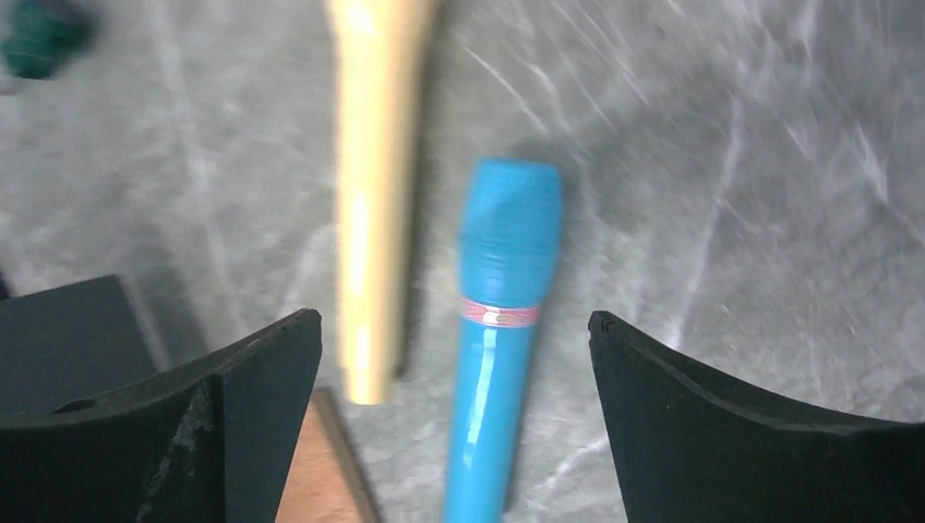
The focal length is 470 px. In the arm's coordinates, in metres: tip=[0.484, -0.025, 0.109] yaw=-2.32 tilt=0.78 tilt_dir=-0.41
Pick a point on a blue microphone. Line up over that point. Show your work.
Blue microphone: at (512, 215)
Going straight down, the gripper lands at: (496, 287)
Gap right in the image ≈ 0.005 m
Gap up in the image ≈ 0.030 m
Image right, in the arm's axes = (cos(yaw), sin(yaw)) = (cos(-2.32), sin(-2.32)) = (-0.681, -0.732)
Image up, in the arm's axes = (-sin(yaw), cos(yaw)) = (0.732, -0.681)
Move = gap right × image right + gap up × image up = 0.005 × (-0.681, -0.732) + 0.030 × (0.732, -0.681) = (0.019, -0.024) m
New position = tip + move = (0.484, -0.025) + (0.019, -0.024) = (0.503, -0.049) m
Distance to move = √(0.019² + (-0.024)²) = 0.031 m
Already lined up (within 0.02 m)? 0.031 ≥ 0.02, so no
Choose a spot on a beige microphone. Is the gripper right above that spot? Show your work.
Beige microphone: at (380, 27)
Going straight down, the gripper lands at: (496, 287)
Gap right in the image ≈ -0.051 m
Gap up in the image ≈ 0.107 m
Image right, in the arm's axes = (cos(yaw), sin(yaw)) = (cos(-2.32), sin(-2.32)) = (-0.681, -0.732)
Image up, in the arm's axes = (-sin(yaw), cos(yaw)) = (0.732, -0.681)
Move = gap right × image right + gap up × image up = -0.051 × (-0.681, -0.732) + 0.107 × (0.732, -0.681) = (0.113, -0.036) m
New position = tip + move = (0.484, -0.025) + (0.113, -0.036) = (0.597, -0.061) m
Distance to move = √(0.113² + (-0.036)²) = 0.119 m
Lined up (within 0.02 m)? 0.119 ≥ 0.02, so no
